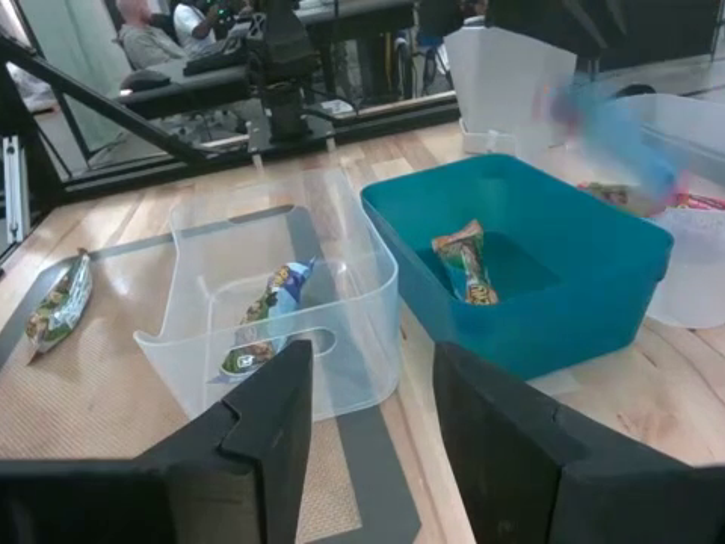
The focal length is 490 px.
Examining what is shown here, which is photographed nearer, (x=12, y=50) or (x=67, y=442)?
(x=67, y=442)

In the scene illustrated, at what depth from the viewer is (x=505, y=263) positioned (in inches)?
15.61

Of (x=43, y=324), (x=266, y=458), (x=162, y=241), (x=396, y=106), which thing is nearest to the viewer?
(x=266, y=458)

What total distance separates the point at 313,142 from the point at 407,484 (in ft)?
1.87

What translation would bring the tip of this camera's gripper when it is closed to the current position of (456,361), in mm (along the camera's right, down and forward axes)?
(16, -2, -15)

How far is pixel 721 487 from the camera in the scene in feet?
0.13

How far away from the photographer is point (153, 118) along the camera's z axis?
43.86 inches

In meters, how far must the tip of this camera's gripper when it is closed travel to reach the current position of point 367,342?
0.15

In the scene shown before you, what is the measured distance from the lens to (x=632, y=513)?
0.159 ft

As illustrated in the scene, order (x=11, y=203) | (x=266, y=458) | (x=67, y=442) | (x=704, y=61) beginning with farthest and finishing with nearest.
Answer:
(x=704, y=61) > (x=11, y=203) > (x=67, y=442) > (x=266, y=458)

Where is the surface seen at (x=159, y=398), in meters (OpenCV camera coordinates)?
(-0.136, 0.084, 0.319)

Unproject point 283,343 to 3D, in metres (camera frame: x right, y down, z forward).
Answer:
(-0.041, 0.037, 0.249)

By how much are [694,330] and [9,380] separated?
0.47 meters

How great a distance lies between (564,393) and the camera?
27.5cm

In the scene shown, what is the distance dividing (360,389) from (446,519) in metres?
0.08

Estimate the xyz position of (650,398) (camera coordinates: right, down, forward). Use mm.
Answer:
(150, 66, 267)

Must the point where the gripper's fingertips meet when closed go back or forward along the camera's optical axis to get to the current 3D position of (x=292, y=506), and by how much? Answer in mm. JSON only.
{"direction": "back", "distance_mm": 28}

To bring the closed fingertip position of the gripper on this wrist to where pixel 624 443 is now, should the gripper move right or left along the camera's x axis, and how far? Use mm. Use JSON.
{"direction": "right", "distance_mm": 31}

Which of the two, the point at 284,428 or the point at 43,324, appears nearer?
the point at 284,428

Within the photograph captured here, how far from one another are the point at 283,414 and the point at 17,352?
425 millimetres

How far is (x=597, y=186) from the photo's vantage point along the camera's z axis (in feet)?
1.42

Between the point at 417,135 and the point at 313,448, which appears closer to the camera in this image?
the point at 313,448

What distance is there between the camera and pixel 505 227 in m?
0.43

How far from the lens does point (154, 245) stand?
529mm

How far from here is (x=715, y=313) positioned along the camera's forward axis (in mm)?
299

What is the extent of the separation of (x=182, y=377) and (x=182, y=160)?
56.9 centimetres

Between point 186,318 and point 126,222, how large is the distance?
0.34 meters
